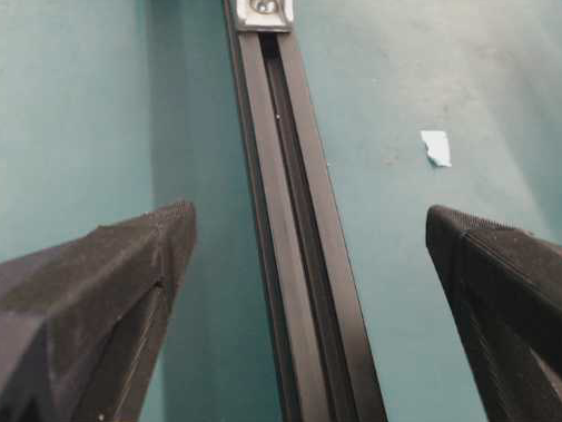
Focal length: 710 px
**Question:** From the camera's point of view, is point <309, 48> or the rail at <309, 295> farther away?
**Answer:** point <309, 48>

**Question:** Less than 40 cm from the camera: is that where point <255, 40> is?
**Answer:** yes

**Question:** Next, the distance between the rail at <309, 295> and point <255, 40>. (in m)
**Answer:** 0.094 m

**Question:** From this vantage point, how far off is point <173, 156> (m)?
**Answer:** 0.240 m

